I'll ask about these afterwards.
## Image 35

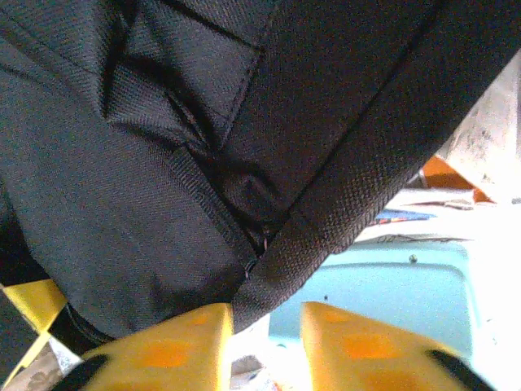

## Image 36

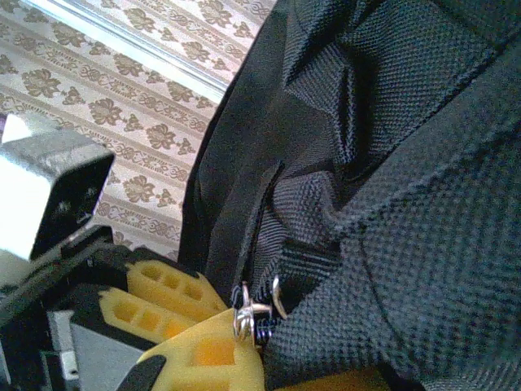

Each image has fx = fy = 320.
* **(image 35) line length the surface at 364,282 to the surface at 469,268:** 4.9 cm
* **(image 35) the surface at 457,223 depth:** 14.9 cm
